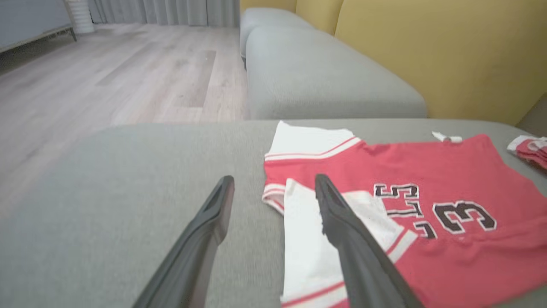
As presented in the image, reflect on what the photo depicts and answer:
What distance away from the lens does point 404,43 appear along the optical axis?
0.826 meters

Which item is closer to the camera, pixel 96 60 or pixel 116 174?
pixel 116 174

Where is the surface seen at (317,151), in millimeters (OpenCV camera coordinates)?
(72, -19, 338)

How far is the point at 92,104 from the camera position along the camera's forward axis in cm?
113.7

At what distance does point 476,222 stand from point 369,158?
14.9 centimetres

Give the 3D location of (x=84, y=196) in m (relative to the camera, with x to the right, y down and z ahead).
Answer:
(-0.238, 0.042, 0.254)

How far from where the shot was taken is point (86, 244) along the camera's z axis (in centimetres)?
20.7

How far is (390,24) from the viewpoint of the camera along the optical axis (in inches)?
35.85

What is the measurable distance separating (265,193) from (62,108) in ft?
4.779

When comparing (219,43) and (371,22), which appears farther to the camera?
(219,43)

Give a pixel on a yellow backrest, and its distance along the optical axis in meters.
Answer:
(427,55), 0.725 meters

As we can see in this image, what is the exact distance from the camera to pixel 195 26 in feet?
10.036

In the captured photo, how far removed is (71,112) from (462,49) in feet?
5.618

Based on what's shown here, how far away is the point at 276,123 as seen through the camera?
417 mm

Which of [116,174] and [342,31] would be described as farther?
[342,31]

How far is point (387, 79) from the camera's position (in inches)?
29.11

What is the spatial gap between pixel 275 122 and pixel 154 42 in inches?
99.64

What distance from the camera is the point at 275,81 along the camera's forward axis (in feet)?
2.171
